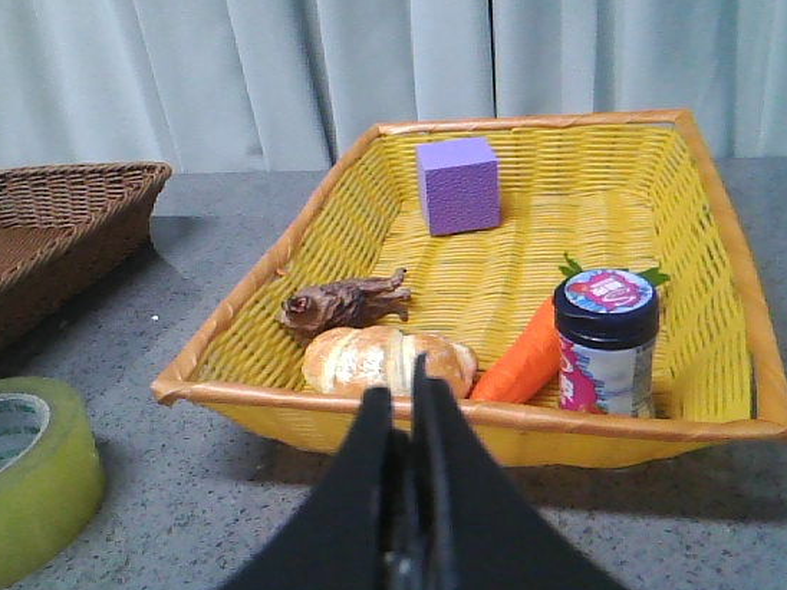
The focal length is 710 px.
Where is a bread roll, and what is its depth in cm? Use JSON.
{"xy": [346, 361], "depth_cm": 36.6}
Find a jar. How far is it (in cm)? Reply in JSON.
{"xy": [605, 305], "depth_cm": 33.1}
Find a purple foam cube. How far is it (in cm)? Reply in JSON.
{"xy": [458, 168], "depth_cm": 56.1}
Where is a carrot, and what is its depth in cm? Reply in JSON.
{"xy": [529, 365], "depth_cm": 38.2}
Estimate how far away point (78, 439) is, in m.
0.36
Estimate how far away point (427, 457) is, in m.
0.09
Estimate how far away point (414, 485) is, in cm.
9.9
